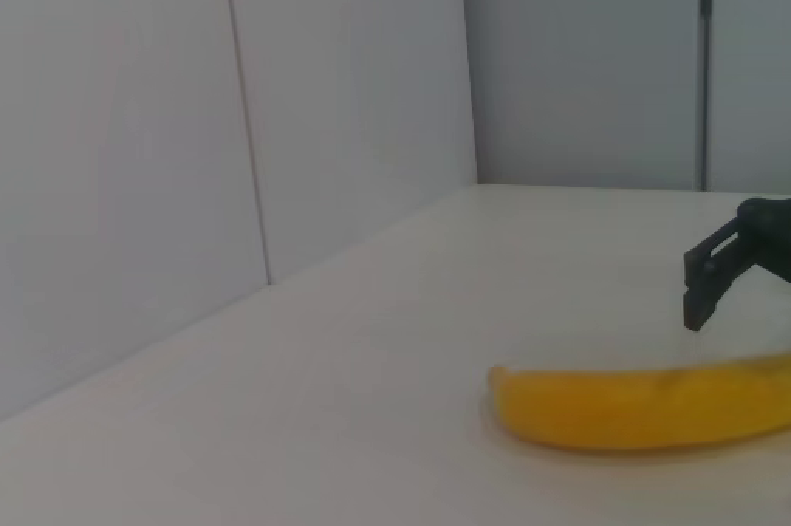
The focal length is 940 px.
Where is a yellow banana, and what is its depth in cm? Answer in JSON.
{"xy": [667, 407], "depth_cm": 43.6}
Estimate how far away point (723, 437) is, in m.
0.438
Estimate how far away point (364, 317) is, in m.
0.651
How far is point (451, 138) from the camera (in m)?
0.961
